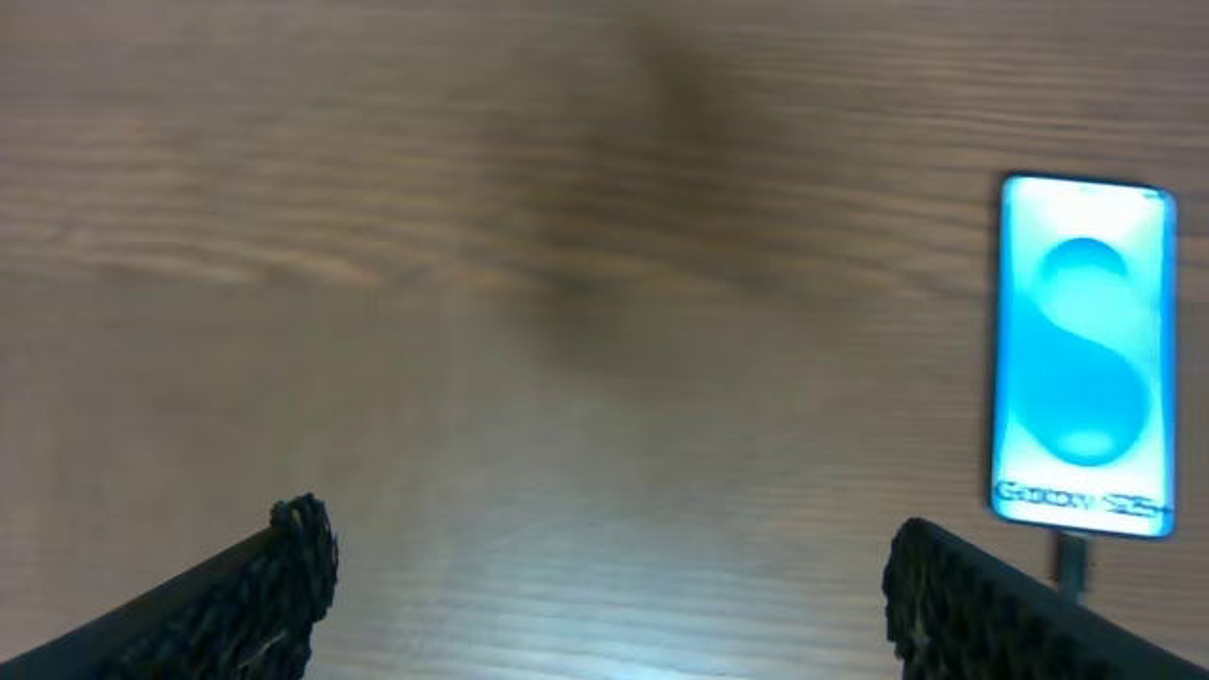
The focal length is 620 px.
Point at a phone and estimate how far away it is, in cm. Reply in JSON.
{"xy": [1085, 329], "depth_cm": 27.2}
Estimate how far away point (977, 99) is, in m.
0.297
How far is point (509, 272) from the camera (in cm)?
28.9
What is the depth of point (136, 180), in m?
0.299
